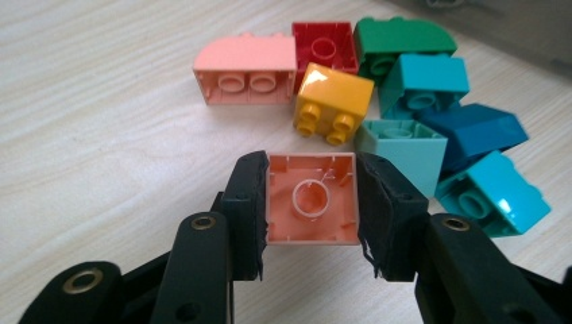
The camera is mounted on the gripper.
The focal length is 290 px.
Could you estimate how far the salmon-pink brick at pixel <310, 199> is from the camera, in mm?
108 millimeters
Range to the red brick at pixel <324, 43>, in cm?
15.4 centimeters
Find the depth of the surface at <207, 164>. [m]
0.152 meters
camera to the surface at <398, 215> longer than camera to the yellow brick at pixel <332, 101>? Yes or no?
no
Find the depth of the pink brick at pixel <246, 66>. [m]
0.136 meters
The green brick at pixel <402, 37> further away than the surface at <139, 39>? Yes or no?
no
